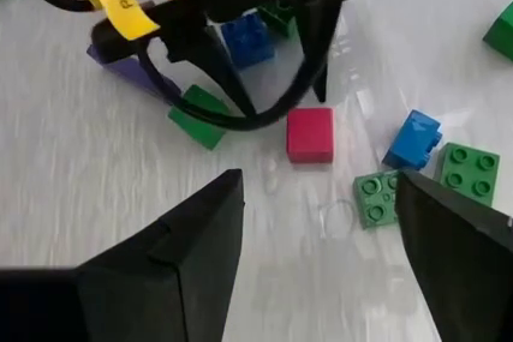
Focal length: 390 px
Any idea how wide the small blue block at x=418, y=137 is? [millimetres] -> Looks like 22 mm.
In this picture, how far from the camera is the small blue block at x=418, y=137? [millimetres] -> 239 mm, roughly.
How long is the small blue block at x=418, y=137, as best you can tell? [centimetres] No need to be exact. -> Roughly 4 cm.
